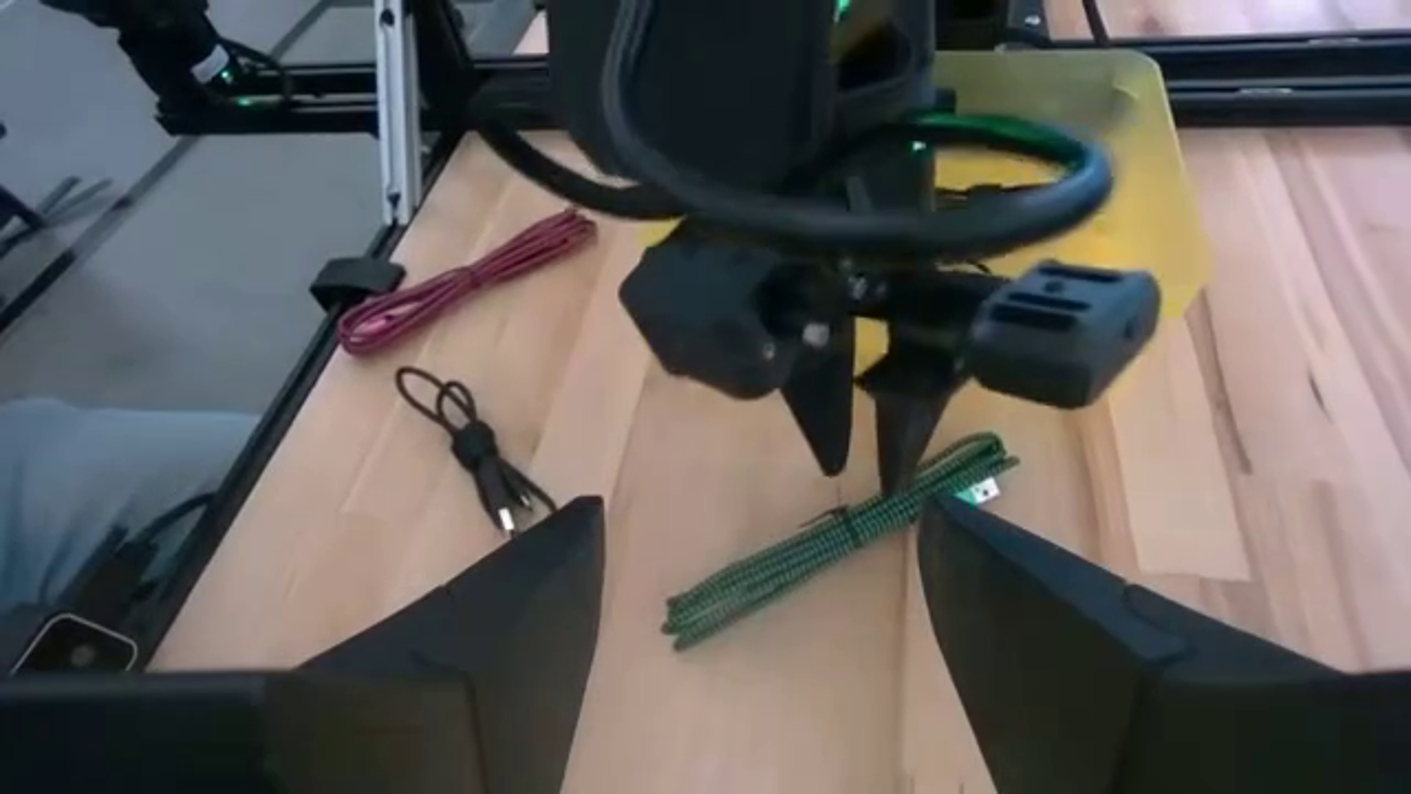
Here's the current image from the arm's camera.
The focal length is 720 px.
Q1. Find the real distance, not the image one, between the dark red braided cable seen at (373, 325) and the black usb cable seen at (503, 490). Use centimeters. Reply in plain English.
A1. They're about 15.2 centimetres apart.

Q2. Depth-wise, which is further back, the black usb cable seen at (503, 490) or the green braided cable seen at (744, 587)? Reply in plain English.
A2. The black usb cable is the farther one.

